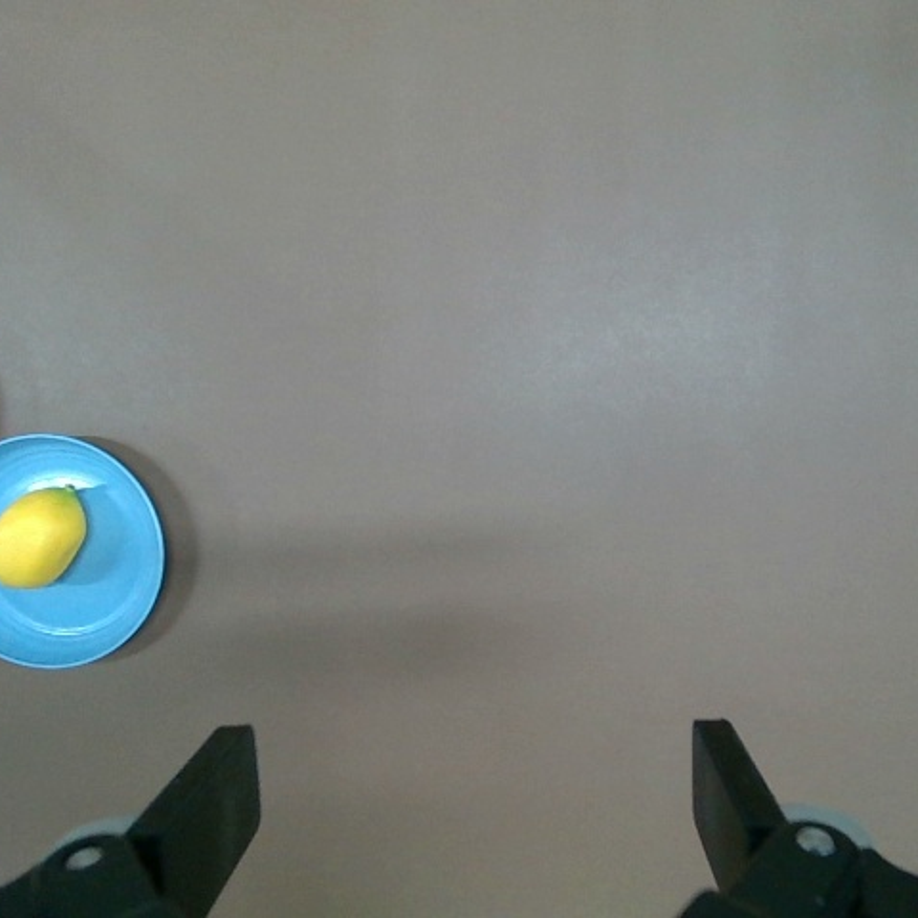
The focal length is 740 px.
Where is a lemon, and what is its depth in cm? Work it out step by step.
Location: (35, 536)
Endpoints: (8, 508), (67, 567)
Apparent size = √((67 − 8)² + (567 − 508)²) = 83 px
Physical size ≈ 6.3 cm
Depth = focal length × physical size ÷ apparent size = 740 × 6.3 ÷ 83 = 56.2 cm
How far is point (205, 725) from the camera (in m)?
0.641
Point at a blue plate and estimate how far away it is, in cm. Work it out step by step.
Location: (111, 572)
Endpoints: (46, 435), (46, 668)
Apparent size = 668 − 435 = 233 px
Physical size ≈ 19.6 cm
Depth = focal length × physical size ÷ apparent size = 740 × 19.6 ÷ 233 = 62.2 cm
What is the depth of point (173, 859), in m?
0.114
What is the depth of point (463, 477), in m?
0.623
